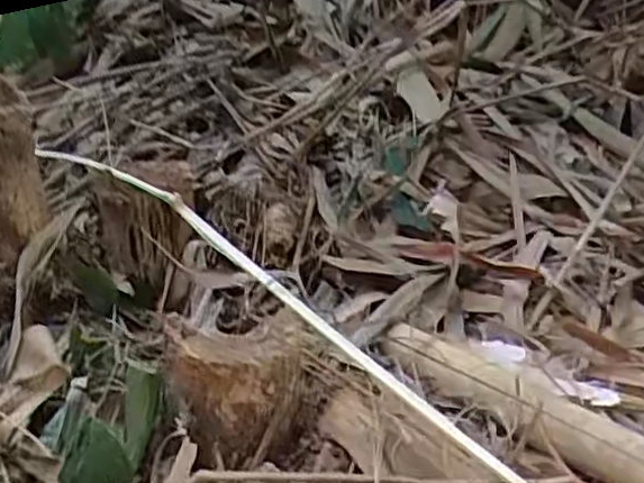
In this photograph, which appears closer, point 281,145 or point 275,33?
point 281,145

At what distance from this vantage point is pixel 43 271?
812mm

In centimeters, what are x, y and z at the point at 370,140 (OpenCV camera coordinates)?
(6.5, -13.6, 103.2)

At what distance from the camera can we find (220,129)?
4.062ft

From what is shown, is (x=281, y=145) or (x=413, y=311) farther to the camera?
(x=281, y=145)

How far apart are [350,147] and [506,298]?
32.6 cm

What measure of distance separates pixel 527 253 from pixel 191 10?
3.099ft

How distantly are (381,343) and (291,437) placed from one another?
6.51 inches

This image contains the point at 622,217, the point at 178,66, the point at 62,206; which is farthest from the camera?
the point at 178,66

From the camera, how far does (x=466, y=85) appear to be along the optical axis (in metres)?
1.123

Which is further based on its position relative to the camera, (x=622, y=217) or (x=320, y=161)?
(x=320, y=161)

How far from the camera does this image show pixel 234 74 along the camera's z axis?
123.3 cm

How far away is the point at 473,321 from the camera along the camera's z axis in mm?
815

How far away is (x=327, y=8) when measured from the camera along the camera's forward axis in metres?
1.324

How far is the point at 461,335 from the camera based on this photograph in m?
0.816

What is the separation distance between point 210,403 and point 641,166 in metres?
0.650

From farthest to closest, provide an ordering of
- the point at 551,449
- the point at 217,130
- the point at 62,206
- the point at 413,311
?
the point at 217,130, the point at 62,206, the point at 413,311, the point at 551,449

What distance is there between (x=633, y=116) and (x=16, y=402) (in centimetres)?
84.4

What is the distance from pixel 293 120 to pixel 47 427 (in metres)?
0.530

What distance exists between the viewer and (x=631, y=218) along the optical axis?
0.923 m

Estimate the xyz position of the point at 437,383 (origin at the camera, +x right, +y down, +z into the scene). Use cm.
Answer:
(11.1, 13.6, 73.0)

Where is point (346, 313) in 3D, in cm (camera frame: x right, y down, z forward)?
(2.6, 7.7, 80.6)

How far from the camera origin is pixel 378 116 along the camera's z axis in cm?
107.8
